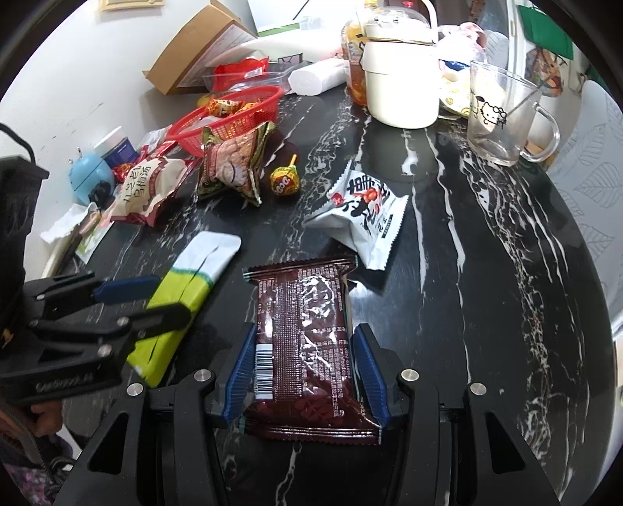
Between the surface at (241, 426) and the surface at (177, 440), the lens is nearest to the surface at (177, 440).
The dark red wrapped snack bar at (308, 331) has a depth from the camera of 10.6 centimetres.
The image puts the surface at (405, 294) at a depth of 13.6 centimetres.
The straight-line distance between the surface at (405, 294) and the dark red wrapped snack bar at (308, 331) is 6.8 centimetres.
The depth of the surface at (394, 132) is 25.0 centimetres.
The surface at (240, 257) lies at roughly 17.8 centimetres from the camera.
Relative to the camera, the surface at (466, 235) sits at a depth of 15.0 centimetres.
